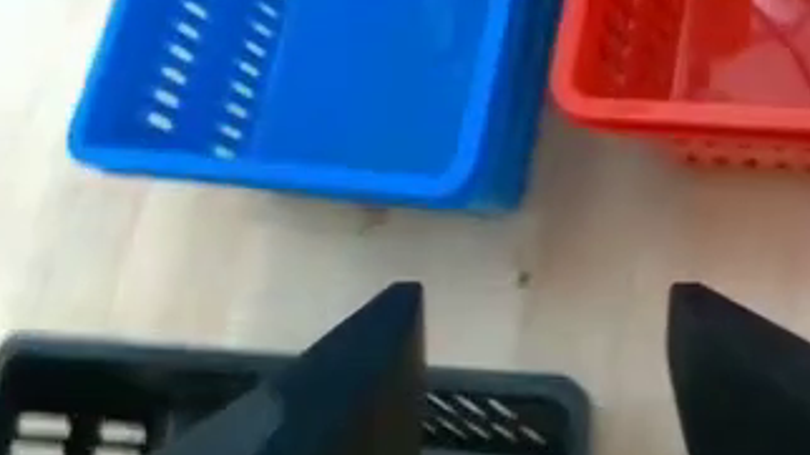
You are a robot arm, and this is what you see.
Hey, is the hand aimed at the basket located at (494, 411) to within about 2 centimetres?
No.
